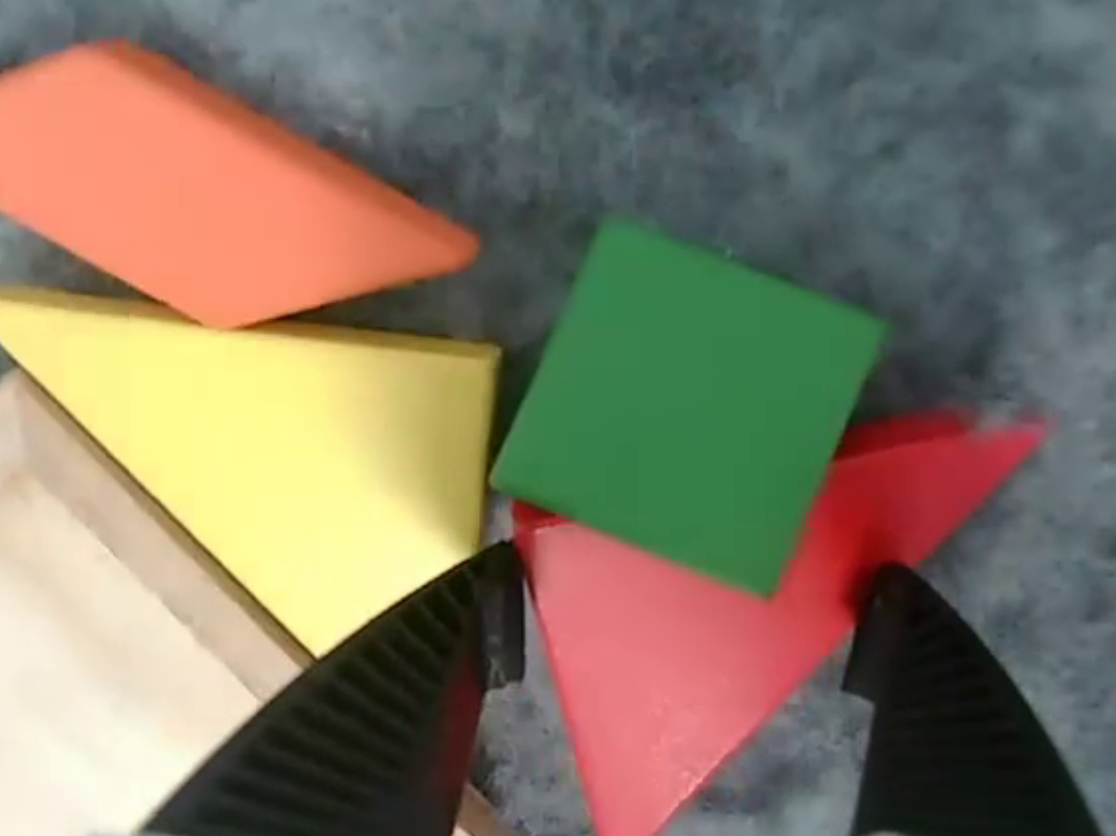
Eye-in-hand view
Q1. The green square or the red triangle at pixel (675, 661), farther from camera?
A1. the red triangle

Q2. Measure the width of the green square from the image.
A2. approx. 38 mm

